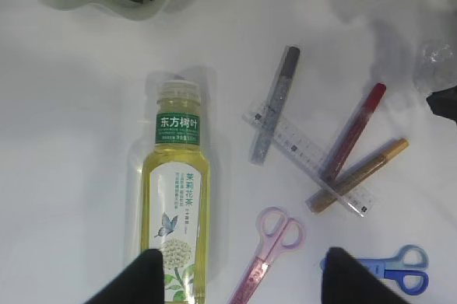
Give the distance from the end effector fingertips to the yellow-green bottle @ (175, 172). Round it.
Around 22 cm, I'd say.
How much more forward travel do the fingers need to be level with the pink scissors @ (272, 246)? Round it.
Still 25 cm.
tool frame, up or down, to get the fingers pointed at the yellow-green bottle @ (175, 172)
Shift down.
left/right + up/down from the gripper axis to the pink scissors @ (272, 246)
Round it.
You'd move 3 cm to the right and 14 cm down.
